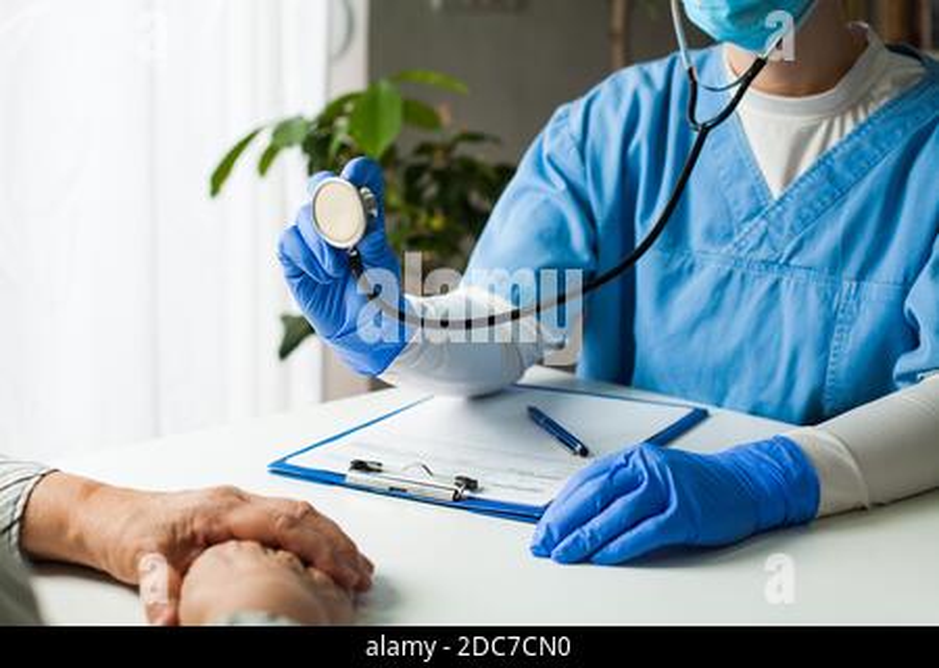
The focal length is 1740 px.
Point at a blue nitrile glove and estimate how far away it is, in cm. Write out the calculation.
Location: (677, 502)
Endpoints: (535, 531), (816, 476)
Span in pixels = sqrt((816 - 535)^2 + (531 - 476)^2) = 286 px
True span: about 18.9 cm
Depth = focal length * true span / span in pixels = 1740 * 18.9 / 286 = 115.0 cm
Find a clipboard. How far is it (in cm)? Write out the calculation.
Location: (458, 481)
Endpoints: (274, 472), (708, 414)
Span in pixels = sqrt((708 - 274)^2 + (472 - 414)^2) = 438 px
True span: about 30.7 cm
Depth = focal length * true span / span in pixels = 1740 * 30.7 / 438 = 122.0 cm
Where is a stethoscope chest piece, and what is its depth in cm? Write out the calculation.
Location: (343, 211)
Endpoints: (332, 178), (351, 247)
Span in pixels = sqrt((351 - 332)^2 + (247 - 178)^2) = 72 px
True span: about 5.1 cm
Depth = focal length * true span / span in pixels = 1740 * 5.1 / 72 = 123.2 cm
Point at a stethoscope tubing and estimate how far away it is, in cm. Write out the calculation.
Location: (608, 274)
Endpoints: (420, 328), (766, 61)
Span in pixels = sqrt((766 - 420)^2 + (328 - 61)^2) = 437 px
True span: about 34.4 cm
Depth = focal length * true span / span in pixels = 1740 * 34.4 / 437 = 137.0 cm
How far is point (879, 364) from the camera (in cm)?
142.5
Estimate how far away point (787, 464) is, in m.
1.199
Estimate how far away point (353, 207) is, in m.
1.233
